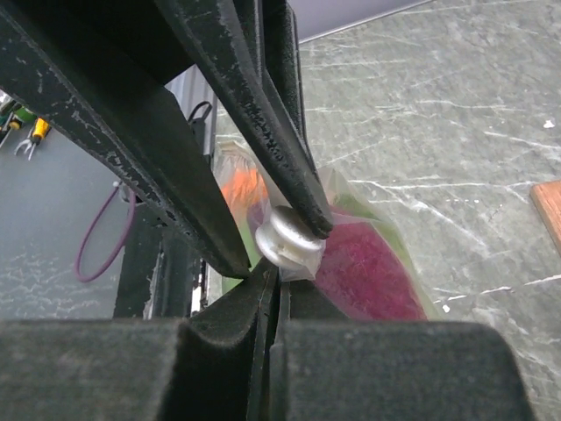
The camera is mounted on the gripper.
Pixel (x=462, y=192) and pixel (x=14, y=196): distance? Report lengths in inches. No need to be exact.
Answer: approximately 29 in
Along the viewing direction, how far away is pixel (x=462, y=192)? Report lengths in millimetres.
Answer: approximately 418 mm
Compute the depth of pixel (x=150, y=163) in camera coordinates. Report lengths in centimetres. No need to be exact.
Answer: approximately 9 cm
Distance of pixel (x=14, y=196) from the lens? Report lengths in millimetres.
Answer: approximately 696 mm
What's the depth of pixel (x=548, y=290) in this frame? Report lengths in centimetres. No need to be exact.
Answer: approximately 34 cm
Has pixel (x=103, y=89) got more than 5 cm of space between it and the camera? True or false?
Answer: true
